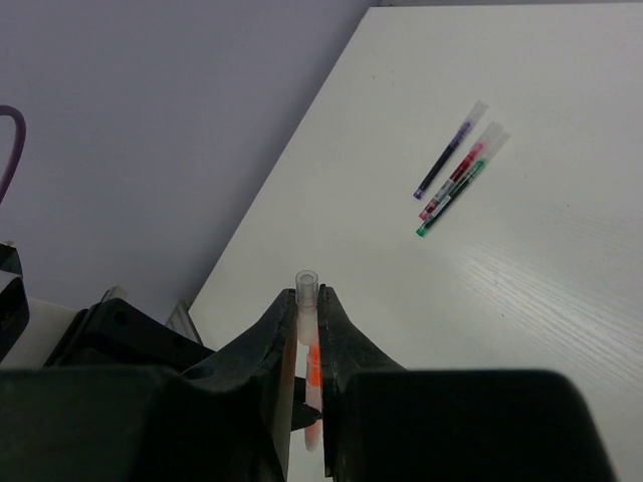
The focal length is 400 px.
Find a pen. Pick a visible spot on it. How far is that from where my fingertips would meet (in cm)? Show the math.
Where the fingertips would meet: at (309, 295), depth: about 14.9 cm
Pen: at (480, 107), depth: about 48.3 cm
Forward = object depth - fingertip depth = 48.3 - 14.9 = 33.4 cm
Right of the fingertips: about 19.8 cm
Down from the fingertips: about -18.6 cm
Straight-line distance = sqrt(forward^2 + right^2 + down^2) = sqrt(33.4^2 + 19.8^2 + (-18.6)^2) = 43.1 cm
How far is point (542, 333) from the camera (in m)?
0.354
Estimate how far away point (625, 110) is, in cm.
36.9
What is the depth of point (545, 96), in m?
0.429
